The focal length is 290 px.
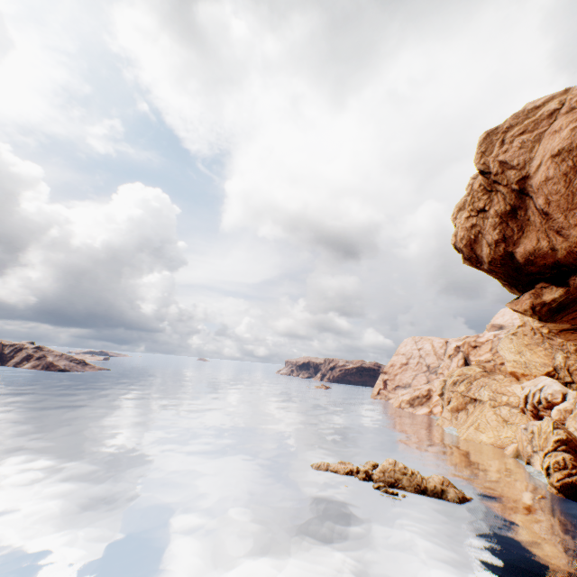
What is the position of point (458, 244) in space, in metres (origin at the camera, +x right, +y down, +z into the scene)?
(14.80, -3.81, 25.12)

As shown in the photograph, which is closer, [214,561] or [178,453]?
[214,561]

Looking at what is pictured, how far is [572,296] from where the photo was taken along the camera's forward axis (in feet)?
58.6

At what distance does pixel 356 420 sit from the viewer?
69.7m

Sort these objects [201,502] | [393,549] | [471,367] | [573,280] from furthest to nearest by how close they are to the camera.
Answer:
[471,367] → [201,502] → [393,549] → [573,280]

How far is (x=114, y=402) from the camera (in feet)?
217

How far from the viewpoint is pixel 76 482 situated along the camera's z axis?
91.2 feet

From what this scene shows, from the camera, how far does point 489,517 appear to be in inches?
1102

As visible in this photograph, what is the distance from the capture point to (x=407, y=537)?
23.5 m

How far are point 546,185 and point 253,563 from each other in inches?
1187

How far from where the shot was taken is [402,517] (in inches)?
1050

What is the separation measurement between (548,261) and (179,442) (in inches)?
1856

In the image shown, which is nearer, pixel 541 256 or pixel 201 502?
pixel 541 256

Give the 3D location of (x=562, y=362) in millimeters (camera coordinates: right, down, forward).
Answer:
(51245, 13930, 54031)

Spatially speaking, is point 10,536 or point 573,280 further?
point 10,536

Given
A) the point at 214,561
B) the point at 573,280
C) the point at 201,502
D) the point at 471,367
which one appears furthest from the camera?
the point at 471,367

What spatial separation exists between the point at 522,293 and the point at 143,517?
117 ft

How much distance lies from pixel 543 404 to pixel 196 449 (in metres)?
59.9

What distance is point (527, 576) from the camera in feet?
66.2

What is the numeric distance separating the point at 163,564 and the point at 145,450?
22.7 metres

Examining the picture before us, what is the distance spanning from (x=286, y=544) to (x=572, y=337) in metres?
27.4

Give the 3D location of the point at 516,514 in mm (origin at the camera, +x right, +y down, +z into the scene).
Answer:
(23031, 22848, 29188)

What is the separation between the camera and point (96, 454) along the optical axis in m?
34.9
